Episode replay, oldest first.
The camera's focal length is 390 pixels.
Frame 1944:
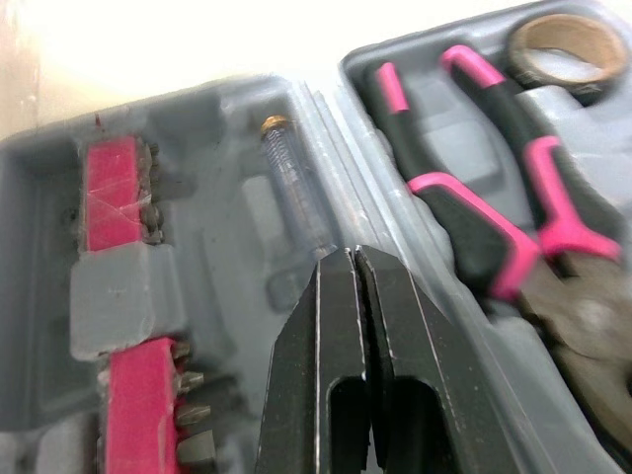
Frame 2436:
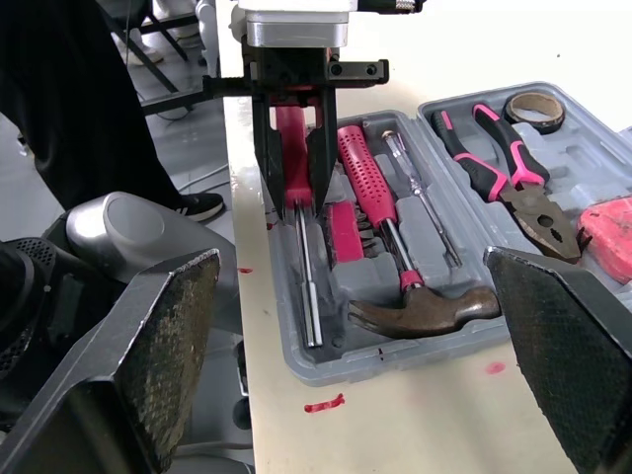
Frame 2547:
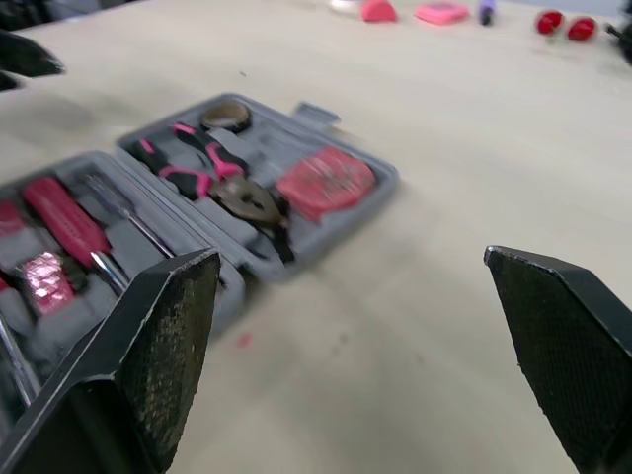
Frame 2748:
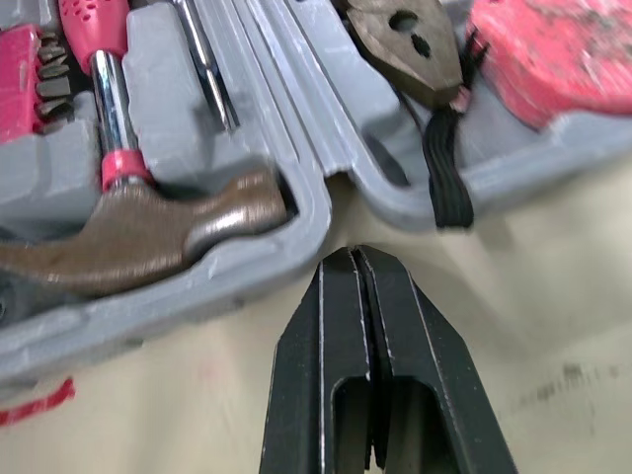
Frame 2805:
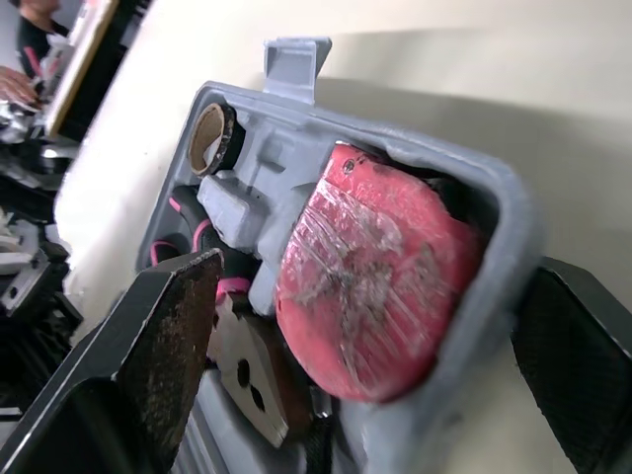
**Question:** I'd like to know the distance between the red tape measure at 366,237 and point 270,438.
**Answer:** 68 millimeters

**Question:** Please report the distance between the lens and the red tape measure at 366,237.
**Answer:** 92 millimeters

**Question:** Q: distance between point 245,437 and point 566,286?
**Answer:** 103 millimeters

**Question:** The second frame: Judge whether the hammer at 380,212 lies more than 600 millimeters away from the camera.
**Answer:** no

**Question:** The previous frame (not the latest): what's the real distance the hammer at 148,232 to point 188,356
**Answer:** 31 millimeters

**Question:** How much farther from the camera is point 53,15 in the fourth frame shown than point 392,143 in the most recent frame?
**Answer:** 23 millimeters

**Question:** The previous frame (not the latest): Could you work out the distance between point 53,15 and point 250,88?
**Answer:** 80 millimeters

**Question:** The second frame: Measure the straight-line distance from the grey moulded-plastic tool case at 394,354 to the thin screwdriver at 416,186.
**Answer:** 120 millimeters

